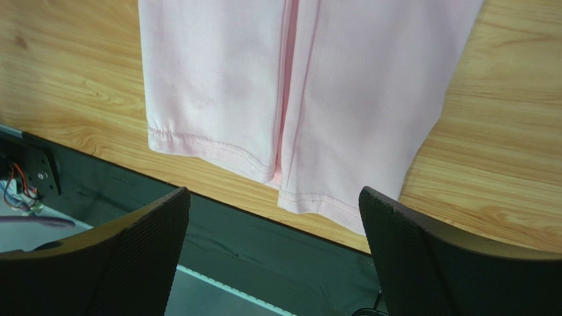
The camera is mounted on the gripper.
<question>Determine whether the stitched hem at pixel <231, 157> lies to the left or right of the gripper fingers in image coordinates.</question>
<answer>left</answer>
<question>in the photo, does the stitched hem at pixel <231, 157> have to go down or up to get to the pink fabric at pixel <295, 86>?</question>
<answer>up</answer>
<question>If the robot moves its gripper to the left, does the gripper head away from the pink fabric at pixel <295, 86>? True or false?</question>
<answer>true</answer>
